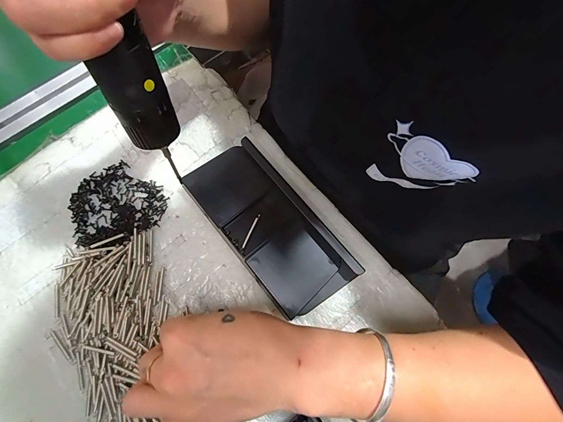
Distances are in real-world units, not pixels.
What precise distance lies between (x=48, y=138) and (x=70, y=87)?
0.070 meters

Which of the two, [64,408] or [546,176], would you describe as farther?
[64,408]

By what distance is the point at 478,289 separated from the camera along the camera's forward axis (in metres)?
1.057

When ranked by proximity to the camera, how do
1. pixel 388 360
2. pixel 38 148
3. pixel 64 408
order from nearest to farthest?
pixel 388 360
pixel 64 408
pixel 38 148

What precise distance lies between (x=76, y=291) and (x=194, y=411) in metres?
0.166

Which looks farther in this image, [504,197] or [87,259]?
[87,259]

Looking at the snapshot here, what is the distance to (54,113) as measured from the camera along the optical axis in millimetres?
330

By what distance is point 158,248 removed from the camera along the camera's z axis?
0.286 metres

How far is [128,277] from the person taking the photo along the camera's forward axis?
27.1 centimetres

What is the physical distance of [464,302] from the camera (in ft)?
3.399

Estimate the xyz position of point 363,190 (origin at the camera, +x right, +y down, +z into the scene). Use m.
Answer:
(0.083, -0.021, 0.300)

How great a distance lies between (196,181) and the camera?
289mm

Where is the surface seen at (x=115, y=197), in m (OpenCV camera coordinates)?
(-0.171, -0.014, 0.296)

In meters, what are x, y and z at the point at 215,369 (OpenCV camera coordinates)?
(-0.041, 0.096, 0.179)

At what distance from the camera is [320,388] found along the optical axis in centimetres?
17.5

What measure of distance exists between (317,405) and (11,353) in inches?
10.91

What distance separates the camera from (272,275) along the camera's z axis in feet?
0.869

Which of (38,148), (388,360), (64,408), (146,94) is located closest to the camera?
(146,94)

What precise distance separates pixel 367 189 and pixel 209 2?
20.7 cm

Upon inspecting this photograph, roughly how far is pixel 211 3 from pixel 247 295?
241 mm

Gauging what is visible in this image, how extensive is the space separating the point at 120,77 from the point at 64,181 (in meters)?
0.209

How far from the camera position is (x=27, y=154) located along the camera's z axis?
31.6cm
